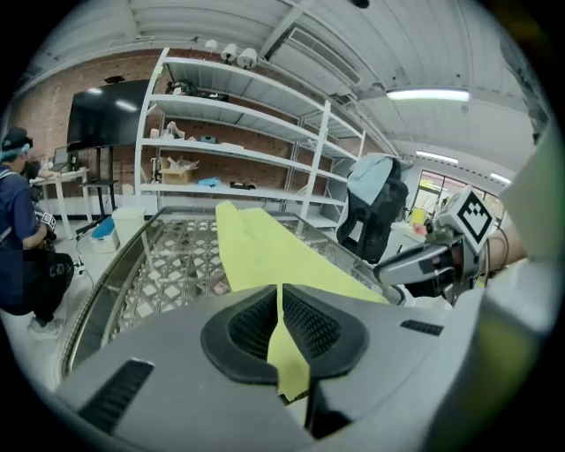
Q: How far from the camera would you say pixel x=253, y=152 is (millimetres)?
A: roughly 1256 mm
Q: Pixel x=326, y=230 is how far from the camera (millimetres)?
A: roughly 2451 mm
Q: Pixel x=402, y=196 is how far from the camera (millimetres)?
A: roughly 644 mm
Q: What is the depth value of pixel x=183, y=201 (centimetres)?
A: roughly 160.2 cm
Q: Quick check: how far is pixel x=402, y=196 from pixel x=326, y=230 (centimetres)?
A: roughly 184.2 cm
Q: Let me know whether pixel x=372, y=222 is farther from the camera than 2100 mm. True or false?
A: false
